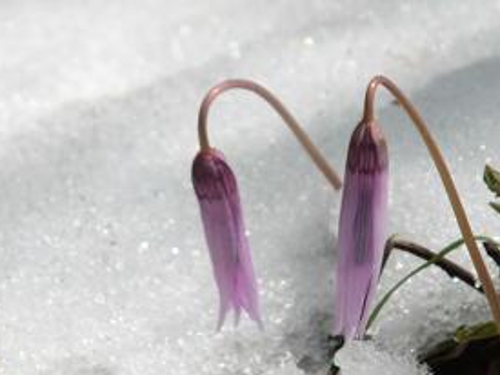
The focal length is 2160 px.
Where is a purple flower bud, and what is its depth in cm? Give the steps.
Position in the image: (360, 228)
Edges: (351, 335), (371, 121)
Size in the image = √((371 − 351)² + (335 − 121)²) = 215 px
Physical size ≈ 4.5 cm
Depth = focal length × physical size / size in the image = 2160 × 4.5 / 215 = 45.2 cm
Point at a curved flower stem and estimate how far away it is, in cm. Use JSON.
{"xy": [477, 259], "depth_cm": 44.5}
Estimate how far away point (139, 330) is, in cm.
55.5
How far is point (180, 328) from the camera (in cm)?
55.4
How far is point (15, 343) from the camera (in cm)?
55.3
